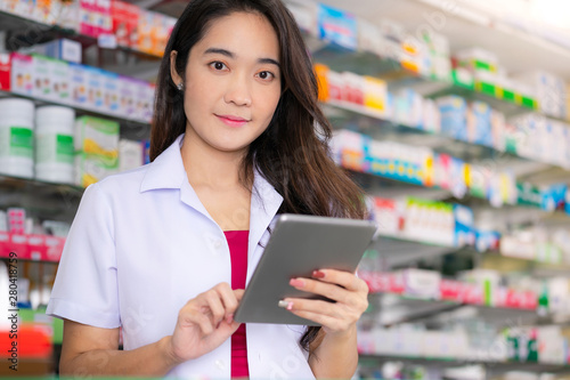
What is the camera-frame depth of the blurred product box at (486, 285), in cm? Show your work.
Edge pixels: (457, 278), (501, 278)
Physical size across the view ≈ 24.9 cm
Size in the image = 501 − 457 = 44 px
Focal length ≈ 740 px
Depth = focal length × physical size / size in the image = 740 × 24.9 / 44 = 418.8 cm
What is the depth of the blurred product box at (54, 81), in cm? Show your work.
Edge pixels: (52, 58), (52, 100)
Physical size across the view ≈ 15.1 cm
Size in the image = 100 − 58 = 42 px
Depth = focal length × physical size / size in the image = 740 × 15.1 / 42 = 266.0 cm
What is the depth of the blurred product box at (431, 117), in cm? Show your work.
Edge pixels: (431, 99), (431, 132)
Physical size across the view ≈ 18.4 cm
Size in the image = 132 − 99 = 33 px
Depth = focal length × physical size / size in the image = 740 × 18.4 / 33 = 412.6 cm
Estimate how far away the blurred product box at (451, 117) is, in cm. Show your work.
Edge pixels: (453, 95), (453, 137)
Physical size across the view ≈ 24.2 cm
Size in the image = 137 − 95 = 42 px
Depth = focal length × physical size / size in the image = 740 × 24.2 / 42 = 426.4 cm
